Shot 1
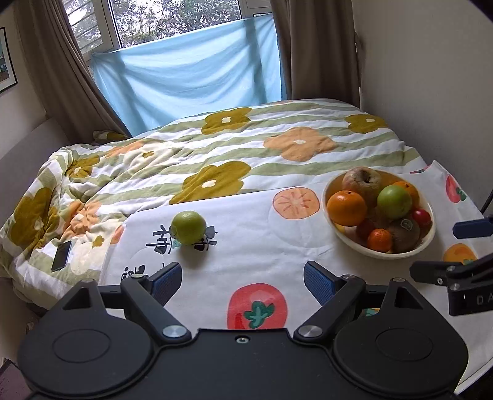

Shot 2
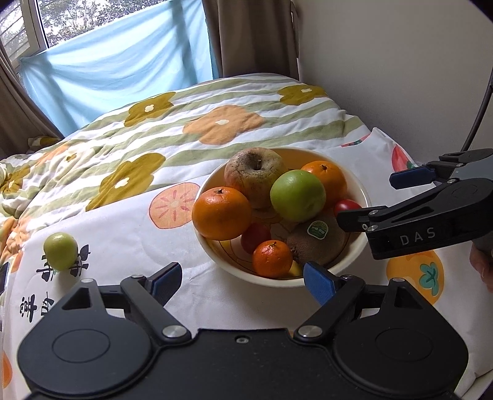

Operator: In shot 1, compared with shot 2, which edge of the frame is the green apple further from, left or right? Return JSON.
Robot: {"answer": "right"}
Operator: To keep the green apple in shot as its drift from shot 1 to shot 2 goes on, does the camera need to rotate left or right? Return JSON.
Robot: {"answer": "right"}
